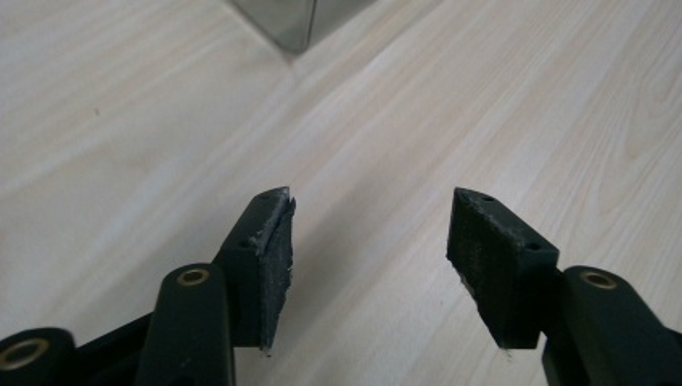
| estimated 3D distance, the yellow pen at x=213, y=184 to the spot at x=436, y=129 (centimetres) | yellow pen not found |
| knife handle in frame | no |
| camera range to the box (centimetres) | 15.2 |
